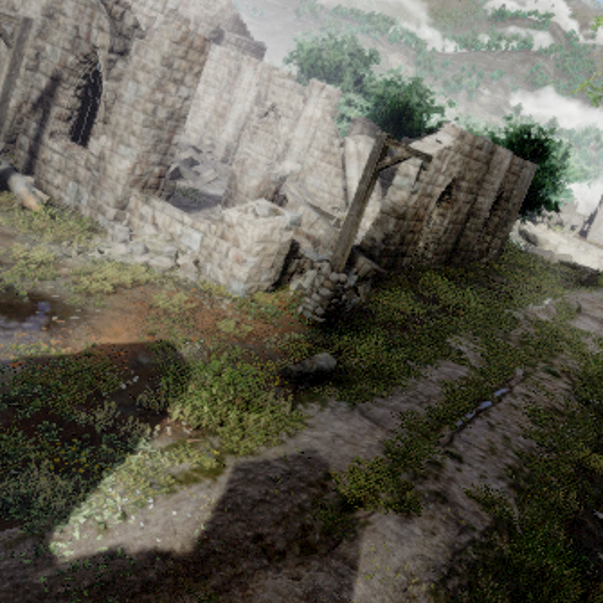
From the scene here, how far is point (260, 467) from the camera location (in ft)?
27.6

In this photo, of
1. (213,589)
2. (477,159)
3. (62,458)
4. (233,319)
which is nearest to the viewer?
(213,589)

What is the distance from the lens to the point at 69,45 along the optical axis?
57.5 ft

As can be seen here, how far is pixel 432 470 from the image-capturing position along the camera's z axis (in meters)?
9.60

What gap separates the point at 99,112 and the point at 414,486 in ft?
44.4

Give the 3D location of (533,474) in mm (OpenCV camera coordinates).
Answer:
(4192, 3073, 10346)

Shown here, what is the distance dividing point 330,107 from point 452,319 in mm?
16091

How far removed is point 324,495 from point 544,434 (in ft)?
19.4

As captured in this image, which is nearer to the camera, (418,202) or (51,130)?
(51,130)

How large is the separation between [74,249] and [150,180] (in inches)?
130

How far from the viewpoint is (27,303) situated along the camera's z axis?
11093mm

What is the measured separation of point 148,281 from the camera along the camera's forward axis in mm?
13398

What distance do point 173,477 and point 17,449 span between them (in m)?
1.77

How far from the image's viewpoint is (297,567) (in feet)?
23.2

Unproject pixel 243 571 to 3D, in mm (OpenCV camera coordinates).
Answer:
(-527, 2801, 6880)

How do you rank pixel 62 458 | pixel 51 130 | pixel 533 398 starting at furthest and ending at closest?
pixel 51 130 → pixel 533 398 → pixel 62 458

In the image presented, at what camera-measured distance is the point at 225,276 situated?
14262mm

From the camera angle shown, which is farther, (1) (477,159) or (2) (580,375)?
(1) (477,159)

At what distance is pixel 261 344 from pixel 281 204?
1036 cm

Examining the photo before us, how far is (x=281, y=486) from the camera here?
8178mm

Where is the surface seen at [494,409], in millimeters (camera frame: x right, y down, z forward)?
(4211, 2320, 12467)

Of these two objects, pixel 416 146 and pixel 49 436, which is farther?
pixel 416 146

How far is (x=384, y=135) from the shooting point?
13.0 m
